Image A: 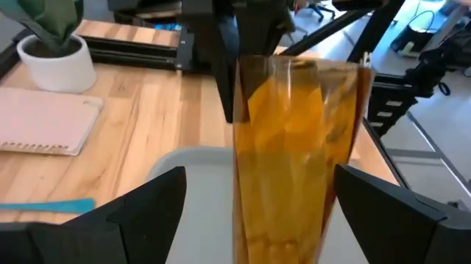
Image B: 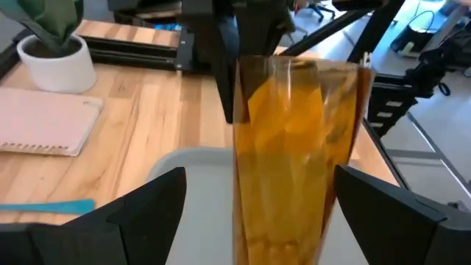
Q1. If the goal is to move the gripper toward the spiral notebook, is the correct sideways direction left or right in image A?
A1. Left

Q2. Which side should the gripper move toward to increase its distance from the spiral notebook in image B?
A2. Right

